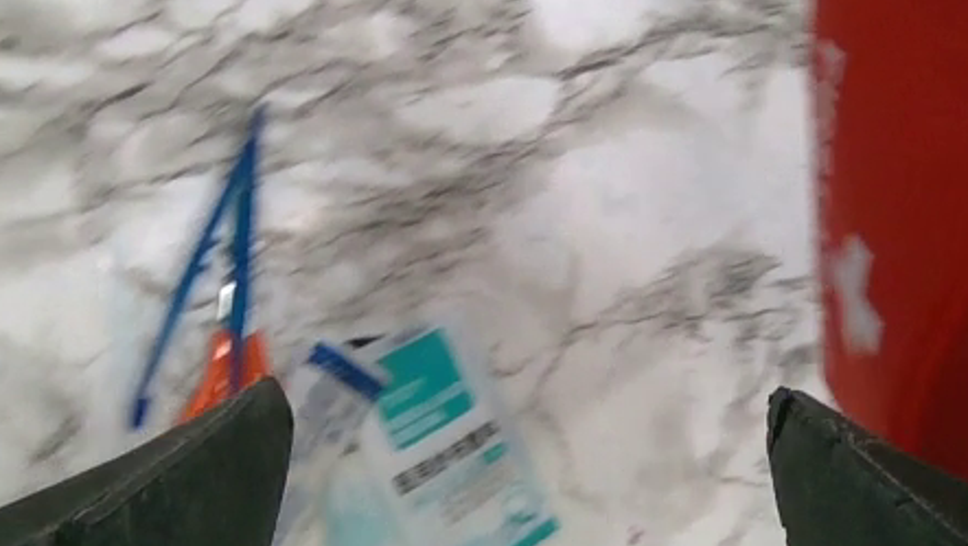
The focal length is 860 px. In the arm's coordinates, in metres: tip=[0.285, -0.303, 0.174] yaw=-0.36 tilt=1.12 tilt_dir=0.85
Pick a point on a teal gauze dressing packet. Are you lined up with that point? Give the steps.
Teal gauze dressing packet: pixel (450, 463)
Where the gripper would land if lowered vertically: (256, 414)
Gap right in the image ≈ 0.067 m
Gap up in the image ≈ -0.018 m
Image right, in the arm's axes = (cos(yaw), sin(yaw)) = (cos(-0.36), sin(-0.36)) = (0.936, -0.352)
Image up, in the arm's axes = (-sin(yaw), cos(yaw)) = (0.352, 0.936)
Move = gap right · image right + gap up · image up = 0.067 · (0.936, -0.352) + (-0.018) · (0.352, 0.936) = (0.056, -0.040) m
Goal = tip + move = (0.285, -0.303) + (0.056, -0.040) = (0.341, -0.343) m
Length of the move = √(0.056² + (-0.040)²) = 0.069 m
Lined up (within 0.02 m)? 0.069 ≥ 0.02, so no
